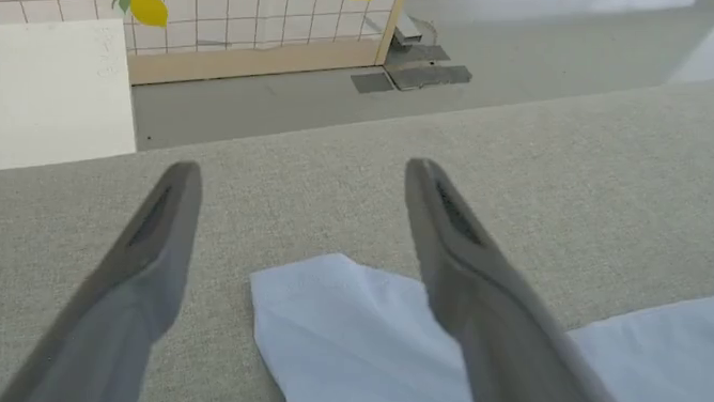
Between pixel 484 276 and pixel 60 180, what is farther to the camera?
pixel 60 180

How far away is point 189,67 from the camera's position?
86.1 centimetres

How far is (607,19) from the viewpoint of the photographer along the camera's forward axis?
1337mm

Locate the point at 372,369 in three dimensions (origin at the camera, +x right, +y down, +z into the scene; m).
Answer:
(0.007, 0.085, 0.279)

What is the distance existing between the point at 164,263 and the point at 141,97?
2.817 feet

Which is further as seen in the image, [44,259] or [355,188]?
[355,188]

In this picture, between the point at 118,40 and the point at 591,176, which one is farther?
the point at 118,40

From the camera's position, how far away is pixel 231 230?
0.32m

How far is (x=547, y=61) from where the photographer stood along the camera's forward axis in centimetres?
117.4

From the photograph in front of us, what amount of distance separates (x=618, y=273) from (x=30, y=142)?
60.7 centimetres

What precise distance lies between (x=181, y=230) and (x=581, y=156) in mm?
393

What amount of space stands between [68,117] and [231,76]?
0.36 metres

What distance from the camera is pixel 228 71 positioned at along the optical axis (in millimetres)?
901

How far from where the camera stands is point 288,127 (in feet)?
2.84

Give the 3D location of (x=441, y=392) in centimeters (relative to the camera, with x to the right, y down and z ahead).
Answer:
(4.1, 9.5, 28.0)

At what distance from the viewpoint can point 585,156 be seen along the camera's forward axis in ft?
1.40

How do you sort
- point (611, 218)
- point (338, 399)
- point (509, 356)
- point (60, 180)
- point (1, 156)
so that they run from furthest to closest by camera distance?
1. point (1, 156)
2. point (611, 218)
3. point (60, 180)
4. point (338, 399)
5. point (509, 356)

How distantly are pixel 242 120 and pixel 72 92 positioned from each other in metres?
0.30

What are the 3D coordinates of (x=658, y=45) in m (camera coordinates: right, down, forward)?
(0.725, -0.379, 1.319)

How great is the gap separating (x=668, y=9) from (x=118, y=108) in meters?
1.45

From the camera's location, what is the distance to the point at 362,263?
0.32 m

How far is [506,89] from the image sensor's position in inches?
42.52

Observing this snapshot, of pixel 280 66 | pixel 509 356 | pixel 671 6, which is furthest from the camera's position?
pixel 671 6
